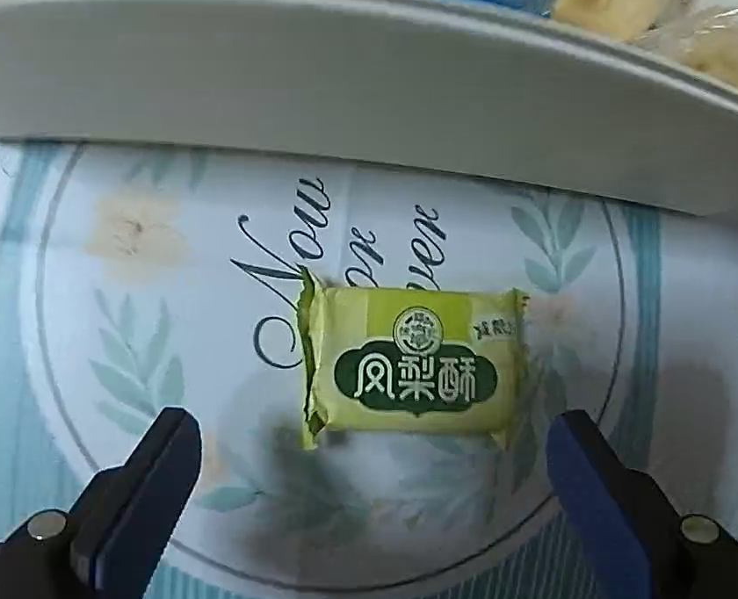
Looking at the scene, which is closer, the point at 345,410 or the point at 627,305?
the point at 345,410

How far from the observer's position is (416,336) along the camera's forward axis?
12.9cm

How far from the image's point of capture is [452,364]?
12.9 cm

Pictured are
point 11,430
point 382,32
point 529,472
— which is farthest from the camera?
point 529,472

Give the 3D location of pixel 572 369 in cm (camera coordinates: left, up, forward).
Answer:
(-5.8, -2.0, 14.8)

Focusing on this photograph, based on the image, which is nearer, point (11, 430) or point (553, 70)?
point (553, 70)

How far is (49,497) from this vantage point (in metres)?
0.12

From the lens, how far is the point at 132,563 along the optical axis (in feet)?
0.24

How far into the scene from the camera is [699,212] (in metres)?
0.16

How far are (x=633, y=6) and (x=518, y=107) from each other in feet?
0.23

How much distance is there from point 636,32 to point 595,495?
0.12 meters

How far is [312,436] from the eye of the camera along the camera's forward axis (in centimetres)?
12.6

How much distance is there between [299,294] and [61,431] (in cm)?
7.3

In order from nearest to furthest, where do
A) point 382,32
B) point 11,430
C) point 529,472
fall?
1. point 382,32
2. point 11,430
3. point 529,472

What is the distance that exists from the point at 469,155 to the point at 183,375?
90 mm

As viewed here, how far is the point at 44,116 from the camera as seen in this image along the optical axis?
112 mm

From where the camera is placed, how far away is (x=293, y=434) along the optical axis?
13.3 cm

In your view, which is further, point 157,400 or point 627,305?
point 627,305

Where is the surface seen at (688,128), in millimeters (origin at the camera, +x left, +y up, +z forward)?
(-68, 35, 96)

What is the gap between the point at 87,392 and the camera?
0.408 ft

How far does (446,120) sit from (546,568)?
0.12 metres

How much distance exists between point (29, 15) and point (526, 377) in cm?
14.3

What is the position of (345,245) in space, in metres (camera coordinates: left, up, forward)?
(0.006, 0.014, 0.142)
